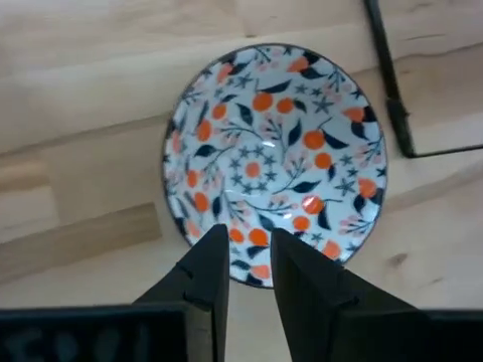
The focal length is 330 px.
How much approach distance remains between the fingertips and the patterned bowl @ (276, 161)? A rough figure will do. Write N/A for anything that's not in the picture.
Roughly 0.11 meters.
